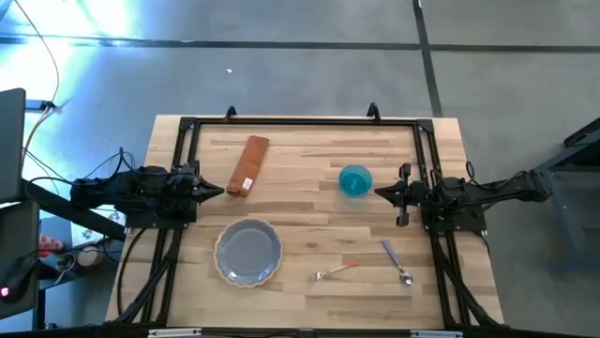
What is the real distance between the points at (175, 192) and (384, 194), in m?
0.589
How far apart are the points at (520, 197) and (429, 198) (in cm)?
30.2
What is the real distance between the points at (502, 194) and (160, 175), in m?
0.934
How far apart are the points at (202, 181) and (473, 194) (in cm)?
77.7
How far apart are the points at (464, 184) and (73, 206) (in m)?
1.104
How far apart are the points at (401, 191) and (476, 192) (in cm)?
20.8
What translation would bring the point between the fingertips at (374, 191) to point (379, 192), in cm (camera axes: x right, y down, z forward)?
1.1, 0.2, -0.9
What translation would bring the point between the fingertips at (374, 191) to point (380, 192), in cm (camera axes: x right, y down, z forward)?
1.4, 0.2, -0.9
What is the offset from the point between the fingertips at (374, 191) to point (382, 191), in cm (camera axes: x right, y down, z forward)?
2.1, 0.0, -0.4
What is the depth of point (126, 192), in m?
0.781
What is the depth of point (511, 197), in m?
0.887
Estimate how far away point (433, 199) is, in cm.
84.1
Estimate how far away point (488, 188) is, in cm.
84.9
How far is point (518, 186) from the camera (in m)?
0.835
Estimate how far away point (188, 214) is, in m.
0.793
